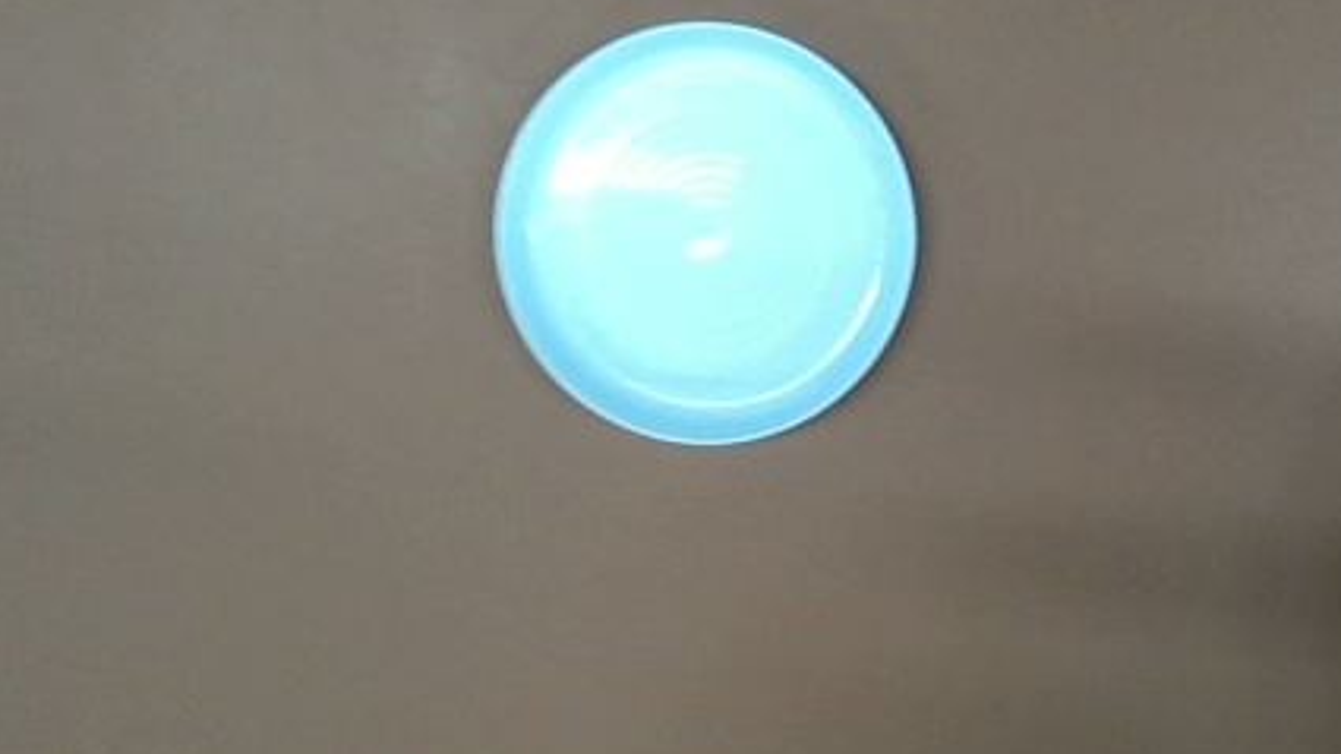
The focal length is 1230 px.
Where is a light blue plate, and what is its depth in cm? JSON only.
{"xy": [702, 194], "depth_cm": 54.7}
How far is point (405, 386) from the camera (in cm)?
57.0
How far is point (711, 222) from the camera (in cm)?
54.9
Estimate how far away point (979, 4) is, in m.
0.541
